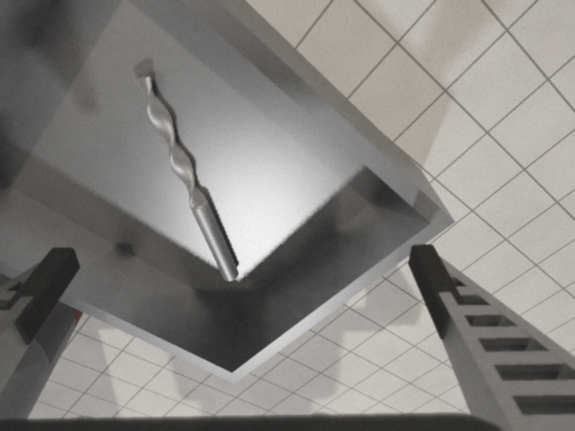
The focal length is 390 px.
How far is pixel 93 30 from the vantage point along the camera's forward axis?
123 mm

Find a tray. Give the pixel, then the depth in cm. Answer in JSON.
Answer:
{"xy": [239, 155], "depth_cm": 14.9}

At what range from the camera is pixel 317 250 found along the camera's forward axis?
6.83 inches

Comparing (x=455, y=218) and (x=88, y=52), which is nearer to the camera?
(x=88, y=52)

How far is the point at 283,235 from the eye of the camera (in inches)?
6.71

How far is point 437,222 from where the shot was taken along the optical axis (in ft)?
0.419

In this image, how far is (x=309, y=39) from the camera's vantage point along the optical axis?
0.129 meters

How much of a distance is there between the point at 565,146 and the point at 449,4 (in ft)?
0.247

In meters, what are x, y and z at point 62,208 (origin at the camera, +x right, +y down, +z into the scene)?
(-0.092, -0.003, 0.160)

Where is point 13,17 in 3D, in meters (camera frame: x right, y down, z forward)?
(-0.070, -0.051, 0.100)

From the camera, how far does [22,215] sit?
0.150 metres

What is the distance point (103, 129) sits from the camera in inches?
5.58

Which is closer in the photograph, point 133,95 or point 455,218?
point 133,95

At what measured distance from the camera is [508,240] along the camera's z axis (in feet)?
0.587

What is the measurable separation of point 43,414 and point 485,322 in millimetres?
274

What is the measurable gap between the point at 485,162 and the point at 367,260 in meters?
0.064

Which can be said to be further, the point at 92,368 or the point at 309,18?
the point at 92,368

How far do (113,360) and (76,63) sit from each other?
6.42 inches
